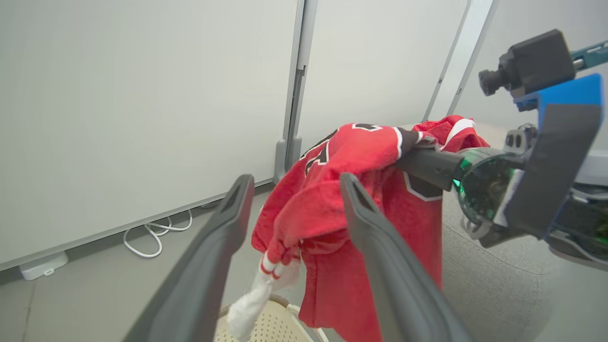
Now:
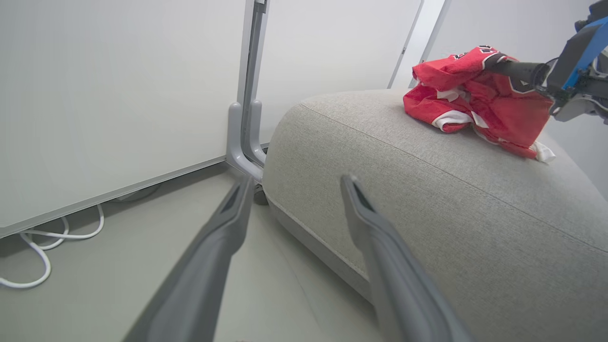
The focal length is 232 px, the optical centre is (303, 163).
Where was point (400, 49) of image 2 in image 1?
[436, 79]
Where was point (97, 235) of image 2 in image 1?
[188, 229]
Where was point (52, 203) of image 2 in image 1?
[166, 206]
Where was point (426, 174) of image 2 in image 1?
hidden
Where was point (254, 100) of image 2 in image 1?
[296, 136]
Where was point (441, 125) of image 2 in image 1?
hidden
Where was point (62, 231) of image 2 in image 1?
[168, 225]
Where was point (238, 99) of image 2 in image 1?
[283, 137]
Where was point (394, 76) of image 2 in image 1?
[431, 104]
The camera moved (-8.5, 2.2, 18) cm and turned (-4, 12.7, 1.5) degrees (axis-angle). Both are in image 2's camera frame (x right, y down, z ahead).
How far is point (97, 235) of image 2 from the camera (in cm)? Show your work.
Same point in image 1: (188, 229)
Lens distortion: too large to triangulate
Estimated depth: about 47.3 cm
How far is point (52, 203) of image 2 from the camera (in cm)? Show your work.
Same point in image 1: (166, 206)
Lens distortion: too large to triangulate
Estimated depth: about 40.2 cm
